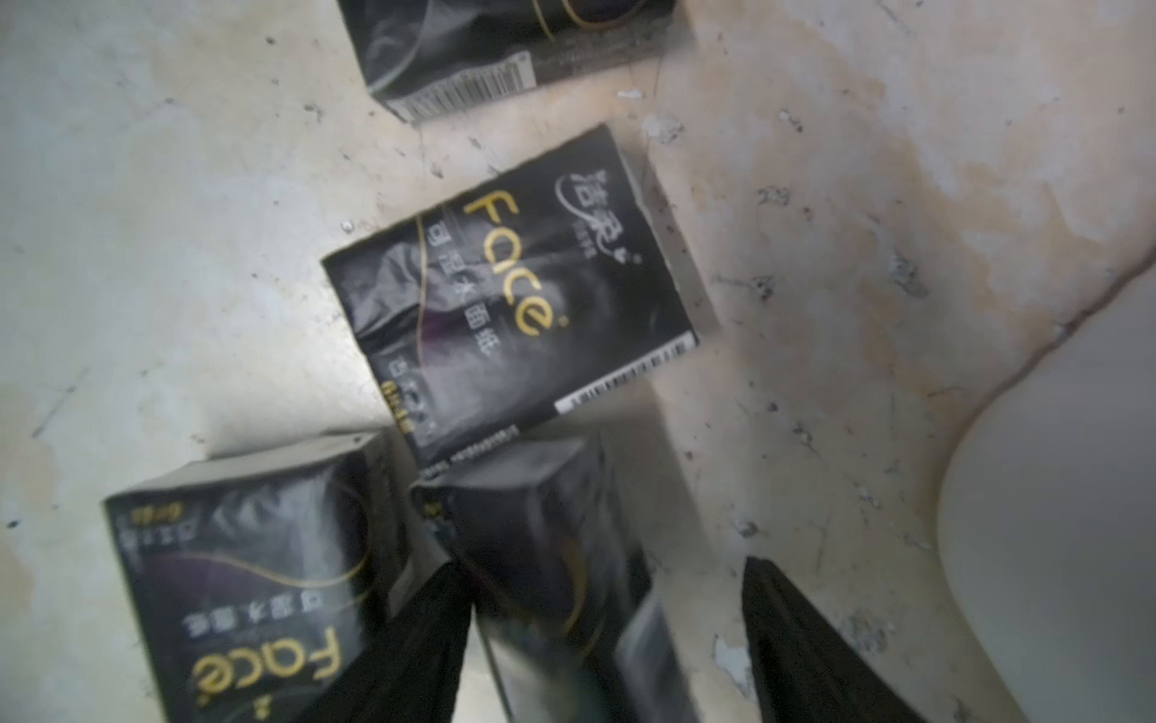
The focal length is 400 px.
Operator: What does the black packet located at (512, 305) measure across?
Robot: 2.3 inches
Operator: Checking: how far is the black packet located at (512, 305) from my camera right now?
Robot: 3.0 inches
